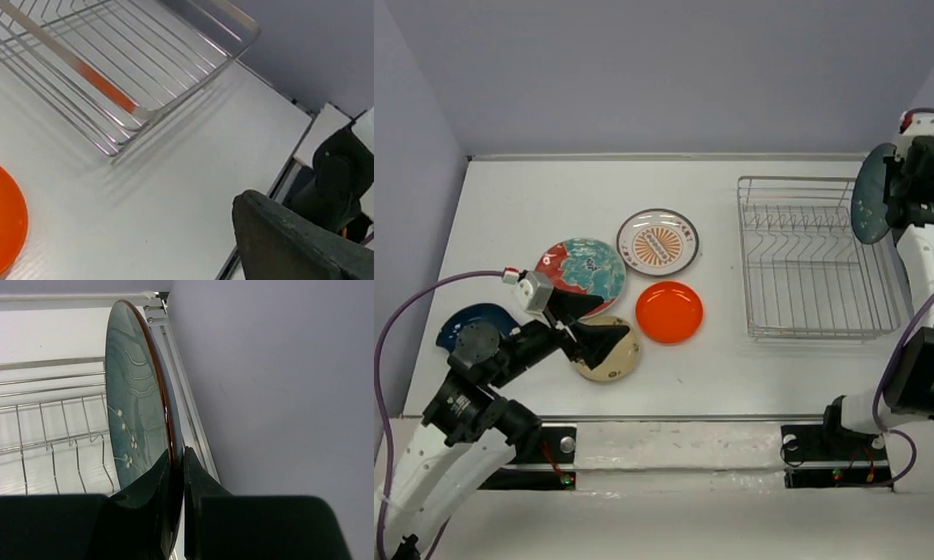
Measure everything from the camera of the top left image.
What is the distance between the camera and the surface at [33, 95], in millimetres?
554 mm
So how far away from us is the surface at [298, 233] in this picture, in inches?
4.2 in
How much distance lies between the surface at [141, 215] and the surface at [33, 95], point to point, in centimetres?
19.1 cm
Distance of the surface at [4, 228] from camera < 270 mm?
no
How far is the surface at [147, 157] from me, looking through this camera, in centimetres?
57.9 cm
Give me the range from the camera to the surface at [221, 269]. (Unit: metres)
0.522 m
